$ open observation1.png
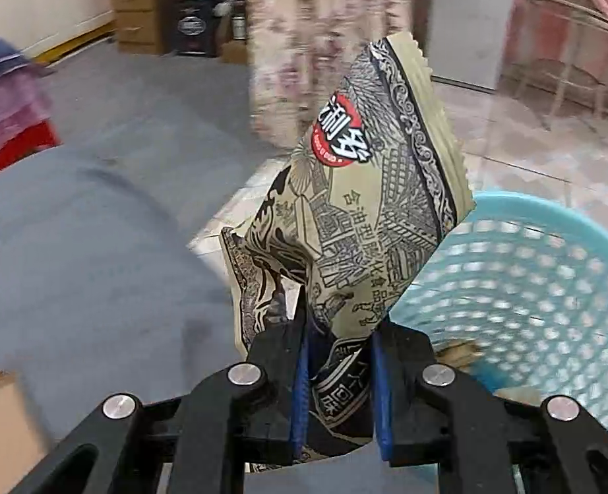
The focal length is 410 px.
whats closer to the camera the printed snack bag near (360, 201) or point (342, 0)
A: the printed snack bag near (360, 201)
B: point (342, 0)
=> A
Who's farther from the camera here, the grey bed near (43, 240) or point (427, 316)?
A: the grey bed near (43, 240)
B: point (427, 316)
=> B
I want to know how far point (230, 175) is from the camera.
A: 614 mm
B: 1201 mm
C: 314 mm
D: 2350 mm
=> B
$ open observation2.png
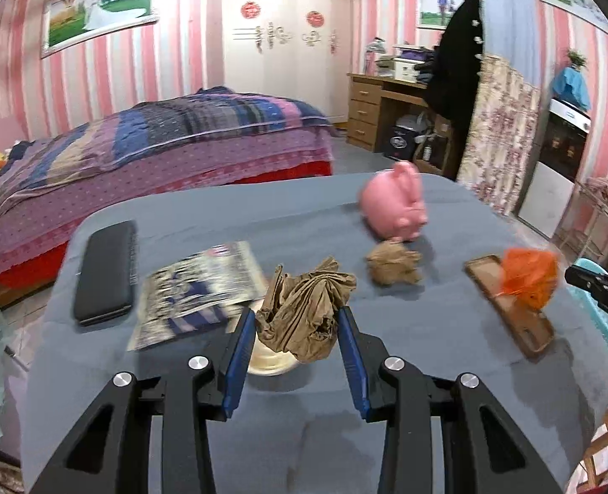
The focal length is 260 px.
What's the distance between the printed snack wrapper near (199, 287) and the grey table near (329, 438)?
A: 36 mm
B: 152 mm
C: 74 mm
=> B
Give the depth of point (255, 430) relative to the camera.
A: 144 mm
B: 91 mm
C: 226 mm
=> A
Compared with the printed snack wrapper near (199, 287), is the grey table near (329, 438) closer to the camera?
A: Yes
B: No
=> A
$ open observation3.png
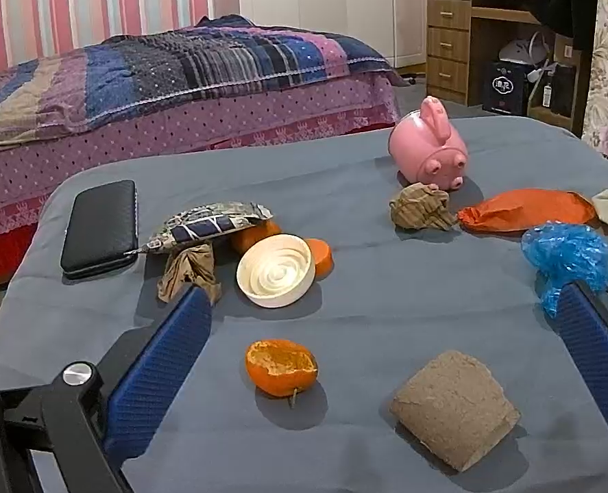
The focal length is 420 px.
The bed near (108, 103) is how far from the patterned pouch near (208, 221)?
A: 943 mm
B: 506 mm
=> A
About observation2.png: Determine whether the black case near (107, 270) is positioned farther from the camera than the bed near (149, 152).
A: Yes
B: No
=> B
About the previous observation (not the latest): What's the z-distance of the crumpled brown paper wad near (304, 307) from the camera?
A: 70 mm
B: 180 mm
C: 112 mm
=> C
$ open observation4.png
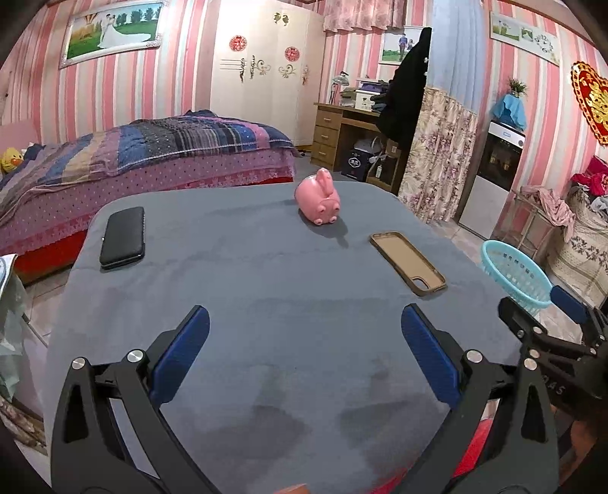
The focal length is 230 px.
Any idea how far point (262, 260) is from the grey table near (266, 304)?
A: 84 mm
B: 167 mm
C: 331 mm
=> A
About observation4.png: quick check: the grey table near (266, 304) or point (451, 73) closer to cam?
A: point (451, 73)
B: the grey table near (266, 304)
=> B
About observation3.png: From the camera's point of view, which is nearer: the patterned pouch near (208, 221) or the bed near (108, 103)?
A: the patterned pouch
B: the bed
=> A
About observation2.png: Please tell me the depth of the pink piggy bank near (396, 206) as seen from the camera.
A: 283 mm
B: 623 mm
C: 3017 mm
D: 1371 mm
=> A
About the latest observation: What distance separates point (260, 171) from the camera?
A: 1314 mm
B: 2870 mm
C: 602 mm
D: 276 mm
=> A
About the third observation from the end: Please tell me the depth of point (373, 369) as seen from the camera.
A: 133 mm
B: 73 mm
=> B
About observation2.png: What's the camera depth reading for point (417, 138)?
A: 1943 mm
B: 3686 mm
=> A
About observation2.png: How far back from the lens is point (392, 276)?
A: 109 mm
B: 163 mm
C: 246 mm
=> C
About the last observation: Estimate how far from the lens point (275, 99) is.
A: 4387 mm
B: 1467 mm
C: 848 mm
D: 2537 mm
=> D
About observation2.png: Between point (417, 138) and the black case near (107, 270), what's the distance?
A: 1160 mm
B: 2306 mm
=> B
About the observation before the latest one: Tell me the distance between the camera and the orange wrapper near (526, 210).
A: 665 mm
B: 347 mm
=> B
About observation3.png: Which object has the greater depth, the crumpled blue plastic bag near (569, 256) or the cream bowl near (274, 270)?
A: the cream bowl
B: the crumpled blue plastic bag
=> A
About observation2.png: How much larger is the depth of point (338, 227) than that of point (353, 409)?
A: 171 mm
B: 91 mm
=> A
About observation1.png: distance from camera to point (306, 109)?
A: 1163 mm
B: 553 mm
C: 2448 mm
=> A
